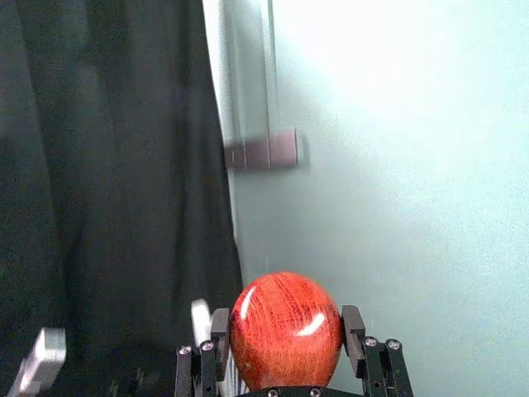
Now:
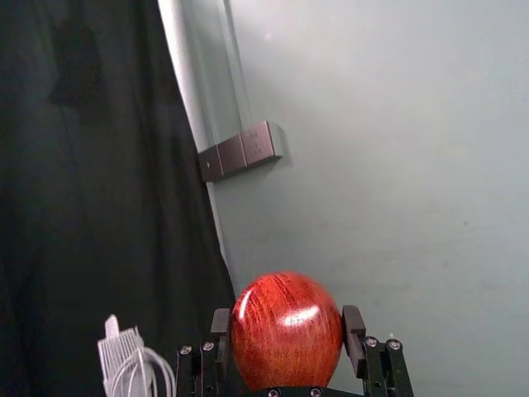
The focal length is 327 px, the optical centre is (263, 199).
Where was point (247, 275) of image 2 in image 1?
[255, 259]
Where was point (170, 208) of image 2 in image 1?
[195, 192]
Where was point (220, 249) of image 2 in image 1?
[233, 232]
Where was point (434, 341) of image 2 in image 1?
[406, 333]
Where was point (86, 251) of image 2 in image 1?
[122, 224]
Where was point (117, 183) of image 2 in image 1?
[152, 165]
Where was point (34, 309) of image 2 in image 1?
[78, 271]
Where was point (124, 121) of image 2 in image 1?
[162, 108]
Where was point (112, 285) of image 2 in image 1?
[141, 255]
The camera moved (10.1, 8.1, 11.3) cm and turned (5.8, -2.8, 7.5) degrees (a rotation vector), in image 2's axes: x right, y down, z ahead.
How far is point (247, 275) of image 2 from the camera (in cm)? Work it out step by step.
Same point in image 1: (255, 259)
Lens distortion: small
Corrected for the turn = (255, 259) rotated by (-5.8, 2.8, -7.5) degrees = (281, 293)
Parallax in x = 281 - 247 = 34 px
Pixels from centre = 281 - 263 = 18 px
Depth = (focal length * move right - pixels from centre * move ahead) / parallax = (327 * 10.1 - 18 * 11.3) / 34 = (3302.7 - 203.4) / 34 = 3099.3 / 34 = 91.2 cm
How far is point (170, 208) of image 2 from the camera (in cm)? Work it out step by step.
Same point in image 1: (195, 192)
Lens distortion: small
Corrected for the turn = (195, 192) rotated by (-5.8, 2.8, -7.5) degrees = (213, 233)
Parallax in x = 213 - 170 = 43 px
Pixels from centre = 213 - 263 = -50 px
Depth = (focal length * move right - pixels from centre * move ahead) / parallax = (327 * 10.1 - (-50) * 11.3) / 43 = (3302.7 - (-565)) / 43 = 3867.7 / 43 = 89.9 cm
